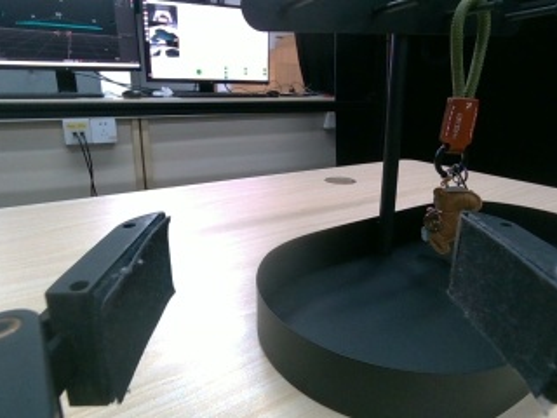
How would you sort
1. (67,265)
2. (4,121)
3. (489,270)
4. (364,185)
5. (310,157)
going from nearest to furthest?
(489,270) < (67,265) < (364,185) < (4,121) < (310,157)

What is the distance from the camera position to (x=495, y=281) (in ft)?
0.226

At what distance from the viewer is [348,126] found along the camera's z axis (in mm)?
1602

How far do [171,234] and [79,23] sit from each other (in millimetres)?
1468

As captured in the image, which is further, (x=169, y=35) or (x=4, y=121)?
(x=169, y=35)

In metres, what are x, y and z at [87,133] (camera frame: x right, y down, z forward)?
(-0.638, -0.253, 1.254)

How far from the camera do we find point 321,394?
0.170 metres

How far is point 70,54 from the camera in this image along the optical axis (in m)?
1.468

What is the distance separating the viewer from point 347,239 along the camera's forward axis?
0.982ft

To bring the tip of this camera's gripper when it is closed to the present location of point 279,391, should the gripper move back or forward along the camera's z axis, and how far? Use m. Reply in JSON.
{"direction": "forward", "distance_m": 0.065}

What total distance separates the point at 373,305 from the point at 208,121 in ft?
4.356

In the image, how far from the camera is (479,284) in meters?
0.073

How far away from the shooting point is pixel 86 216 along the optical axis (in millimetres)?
421

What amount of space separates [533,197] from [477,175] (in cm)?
14.4

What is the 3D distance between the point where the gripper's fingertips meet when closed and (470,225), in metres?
0.048

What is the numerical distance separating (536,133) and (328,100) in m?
0.810

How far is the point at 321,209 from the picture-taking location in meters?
0.441

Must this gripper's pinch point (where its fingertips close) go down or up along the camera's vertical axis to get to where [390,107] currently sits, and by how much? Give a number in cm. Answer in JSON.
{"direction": "up", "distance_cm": 8.4}

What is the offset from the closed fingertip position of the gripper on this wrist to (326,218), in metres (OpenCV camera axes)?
(0.044, 0.003, 0.301)

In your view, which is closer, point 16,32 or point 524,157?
point 524,157

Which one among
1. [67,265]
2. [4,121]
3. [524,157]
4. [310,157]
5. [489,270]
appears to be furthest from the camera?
[310,157]

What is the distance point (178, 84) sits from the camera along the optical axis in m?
1.747

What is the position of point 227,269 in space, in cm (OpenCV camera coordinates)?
(-4.1, 4.7, 29.8)

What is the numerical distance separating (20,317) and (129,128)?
138.9 centimetres

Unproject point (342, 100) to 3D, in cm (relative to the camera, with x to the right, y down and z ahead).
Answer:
(26.4, -45.2, 157.4)

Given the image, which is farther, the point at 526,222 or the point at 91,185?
the point at 91,185

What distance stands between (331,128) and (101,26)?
1.030m
